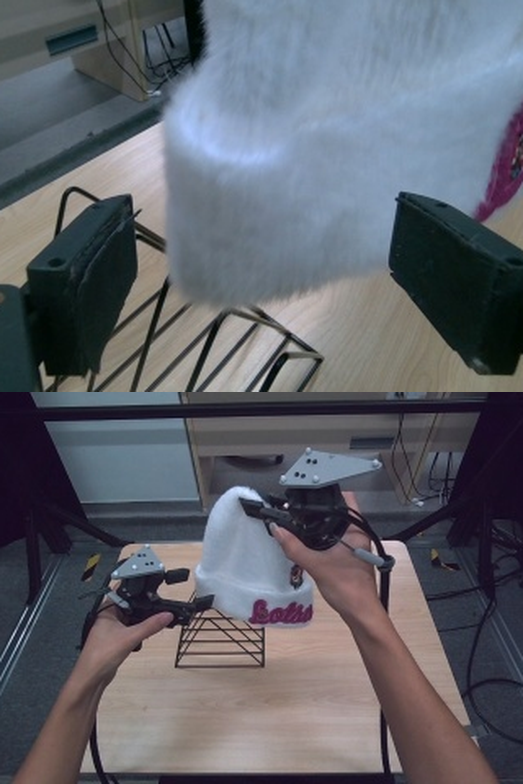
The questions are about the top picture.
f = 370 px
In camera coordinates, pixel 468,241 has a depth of eight centimetres.
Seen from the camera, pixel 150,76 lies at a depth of one hundred eighty-seven centimetres.
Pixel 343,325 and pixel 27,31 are one hundred thirty-nine centimetres apart.
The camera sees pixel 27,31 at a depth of one hundred eighteen centimetres.
